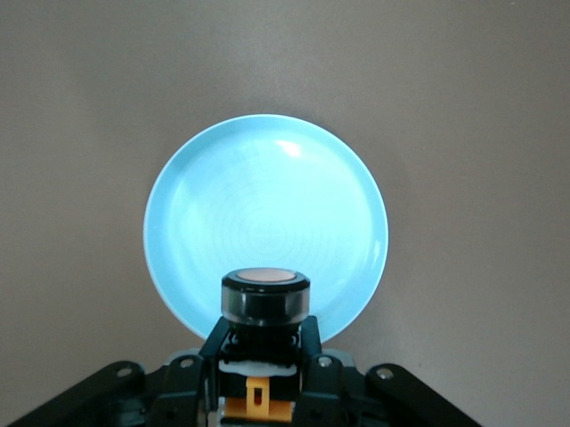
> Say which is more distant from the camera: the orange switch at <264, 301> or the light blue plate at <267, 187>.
the light blue plate
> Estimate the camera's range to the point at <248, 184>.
27.1 centimetres
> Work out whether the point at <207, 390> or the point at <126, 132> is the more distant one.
the point at <126, 132>
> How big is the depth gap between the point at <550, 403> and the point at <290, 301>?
16.5 centimetres
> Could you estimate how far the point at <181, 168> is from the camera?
26.4 centimetres
